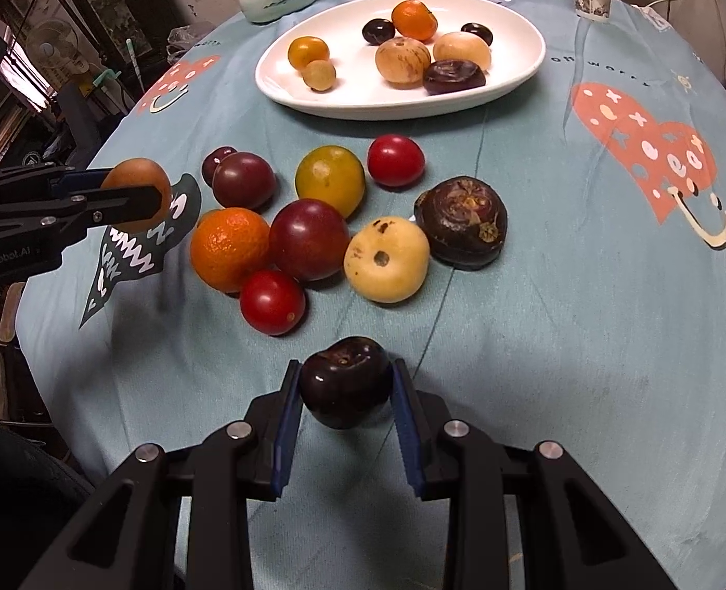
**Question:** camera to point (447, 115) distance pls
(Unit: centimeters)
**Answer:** 18.7 cm

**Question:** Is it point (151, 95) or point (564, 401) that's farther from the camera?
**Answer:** Point (151, 95)

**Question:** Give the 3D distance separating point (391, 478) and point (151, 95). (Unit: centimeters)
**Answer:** 55.0 cm

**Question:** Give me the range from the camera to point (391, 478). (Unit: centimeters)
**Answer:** 12.2 cm

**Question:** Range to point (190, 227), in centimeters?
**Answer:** 20.2 cm

